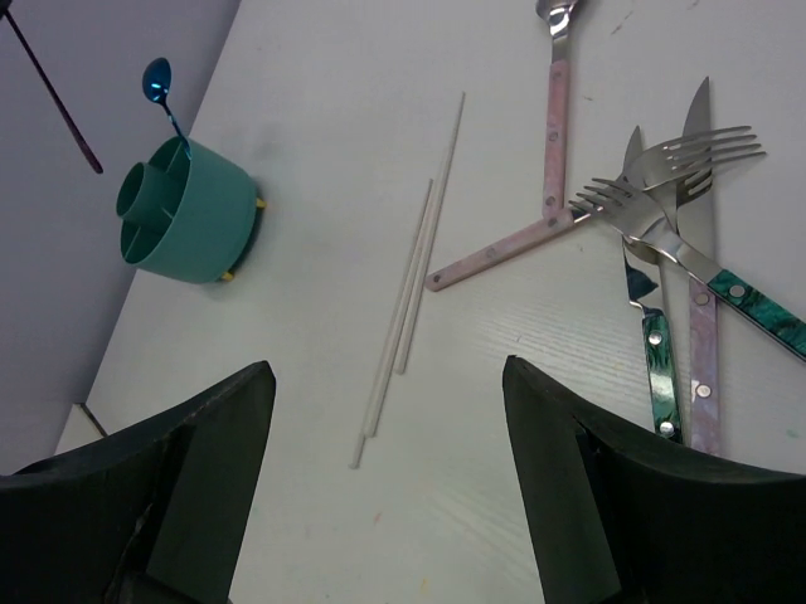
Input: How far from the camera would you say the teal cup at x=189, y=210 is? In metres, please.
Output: 0.472 metres.
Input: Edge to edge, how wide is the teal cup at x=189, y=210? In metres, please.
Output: 0.142 metres.
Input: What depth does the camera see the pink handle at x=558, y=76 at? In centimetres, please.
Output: 33.6 centimetres.
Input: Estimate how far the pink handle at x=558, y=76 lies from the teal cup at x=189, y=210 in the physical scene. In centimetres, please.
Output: 34.5 centimetres.
